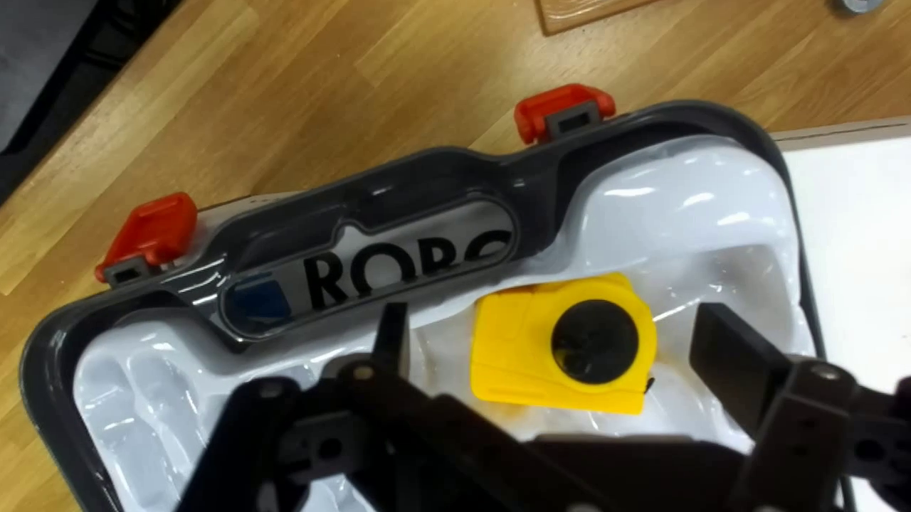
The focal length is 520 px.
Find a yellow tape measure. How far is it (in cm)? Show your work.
Location: (512, 348)
Opposite edges: (472, 333), (657, 346)
Span in the image = √((657 − 472)² + (346 − 333)²) = 185 px
Actual span ≈ 6.7 cm
Distance = focal length × actual span / span in the image = 520 × 6.7 / 185 = 18.8 cm
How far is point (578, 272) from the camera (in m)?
0.175
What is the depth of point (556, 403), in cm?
19.1
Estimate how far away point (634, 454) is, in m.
0.093
